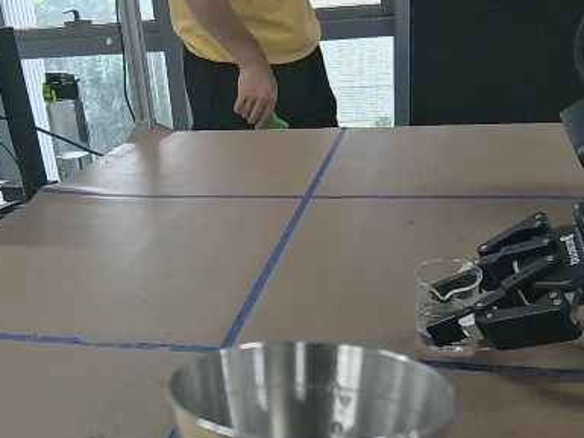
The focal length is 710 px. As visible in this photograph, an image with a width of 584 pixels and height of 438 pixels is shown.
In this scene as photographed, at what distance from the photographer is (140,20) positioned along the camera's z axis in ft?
4.18

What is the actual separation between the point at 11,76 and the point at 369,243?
628 millimetres

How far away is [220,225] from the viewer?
863mm

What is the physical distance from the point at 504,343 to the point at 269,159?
69.4 centimetres

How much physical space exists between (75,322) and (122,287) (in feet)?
0.25

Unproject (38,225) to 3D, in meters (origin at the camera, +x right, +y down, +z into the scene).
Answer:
(-0.329, 0.008, 0.899)

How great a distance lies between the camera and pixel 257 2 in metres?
1.47

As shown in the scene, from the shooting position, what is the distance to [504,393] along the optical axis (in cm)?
50.3

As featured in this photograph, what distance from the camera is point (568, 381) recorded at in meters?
0.51

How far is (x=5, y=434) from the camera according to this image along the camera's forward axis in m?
0.48

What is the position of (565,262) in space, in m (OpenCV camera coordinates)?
(0.184, 0.030, 0.490)

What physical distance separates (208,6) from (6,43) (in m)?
0.44

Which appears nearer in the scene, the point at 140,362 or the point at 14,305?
the point at 140,362

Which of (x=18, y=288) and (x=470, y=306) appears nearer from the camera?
(x=470, y=306)

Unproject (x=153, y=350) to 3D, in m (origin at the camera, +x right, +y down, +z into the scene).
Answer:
(-0.116, 0.111, 0.580)

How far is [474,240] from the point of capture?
774 millimetres

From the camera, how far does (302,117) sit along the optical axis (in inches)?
62.28

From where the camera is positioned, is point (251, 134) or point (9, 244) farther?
point (251, 134)

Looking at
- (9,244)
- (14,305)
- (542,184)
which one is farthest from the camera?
(542,184)

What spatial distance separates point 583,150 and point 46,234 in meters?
0.65

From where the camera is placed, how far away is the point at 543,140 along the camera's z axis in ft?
3.77

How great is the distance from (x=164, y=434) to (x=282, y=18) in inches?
46.16

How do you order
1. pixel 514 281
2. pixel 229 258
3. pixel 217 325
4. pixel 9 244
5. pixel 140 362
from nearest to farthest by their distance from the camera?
1. pixel 514 281
2. pixel 140 362
3. pixel 217 325
4. pixel 229 258
5. pixel 9 244
